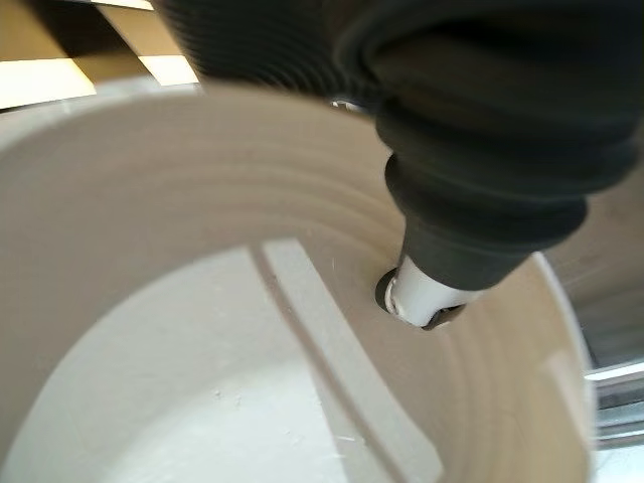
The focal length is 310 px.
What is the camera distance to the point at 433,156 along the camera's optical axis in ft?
0.17

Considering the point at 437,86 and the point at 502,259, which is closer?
the point at 502,259

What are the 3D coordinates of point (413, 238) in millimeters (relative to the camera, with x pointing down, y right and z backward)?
(-4, 18, -65)

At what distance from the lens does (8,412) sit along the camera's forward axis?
0.09 meters

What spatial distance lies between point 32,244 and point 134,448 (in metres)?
0.07

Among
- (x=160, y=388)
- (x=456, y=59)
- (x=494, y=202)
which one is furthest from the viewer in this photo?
(x=160, y=388)

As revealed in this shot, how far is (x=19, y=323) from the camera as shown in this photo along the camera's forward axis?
0.315ft

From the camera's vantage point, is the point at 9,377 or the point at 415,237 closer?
the point at 415,237

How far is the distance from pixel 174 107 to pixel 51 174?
40mm

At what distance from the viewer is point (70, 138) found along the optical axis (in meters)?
0.09

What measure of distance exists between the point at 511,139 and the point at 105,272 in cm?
14.7

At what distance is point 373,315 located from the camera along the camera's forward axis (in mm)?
133

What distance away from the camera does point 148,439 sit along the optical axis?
0.349 feet

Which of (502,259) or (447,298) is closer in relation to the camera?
(502,259)

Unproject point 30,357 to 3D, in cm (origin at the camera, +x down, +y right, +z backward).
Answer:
(3.1, -9.3, -9.7)

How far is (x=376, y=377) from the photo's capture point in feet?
0.44

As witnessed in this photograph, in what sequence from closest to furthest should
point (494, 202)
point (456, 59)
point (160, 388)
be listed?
point (494, 202) → point (456, 59) → point (160, 388)

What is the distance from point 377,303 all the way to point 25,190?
0.396ft

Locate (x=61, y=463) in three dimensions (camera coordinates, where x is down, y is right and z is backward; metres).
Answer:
(0.062, -0.081, -0.094)

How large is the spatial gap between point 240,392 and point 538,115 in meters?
0.12

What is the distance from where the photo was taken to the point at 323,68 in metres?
0.08

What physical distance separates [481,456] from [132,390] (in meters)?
0.14

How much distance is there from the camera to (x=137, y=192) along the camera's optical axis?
0.329ft
